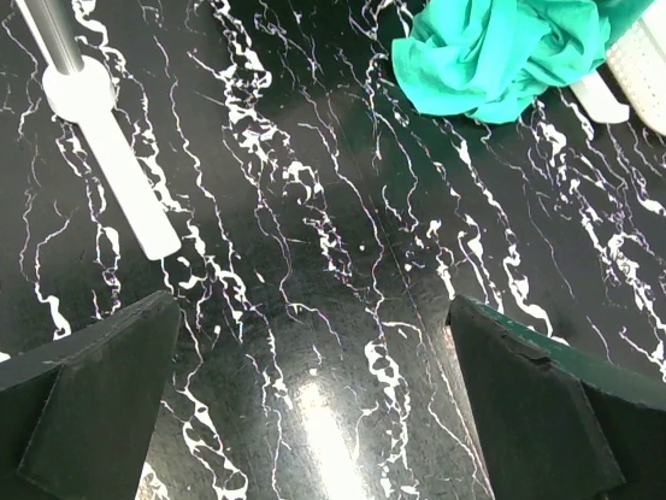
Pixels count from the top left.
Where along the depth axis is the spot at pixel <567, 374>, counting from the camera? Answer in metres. 0.086 metres
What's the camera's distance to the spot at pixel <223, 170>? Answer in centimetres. 45.0 centimetres
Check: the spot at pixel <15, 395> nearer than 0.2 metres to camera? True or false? true
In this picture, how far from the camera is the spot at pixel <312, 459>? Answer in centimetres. 38.7 centimetres
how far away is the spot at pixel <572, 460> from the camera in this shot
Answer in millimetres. 84 millimetres
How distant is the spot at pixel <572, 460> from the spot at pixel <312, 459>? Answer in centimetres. 33.7 centimetres
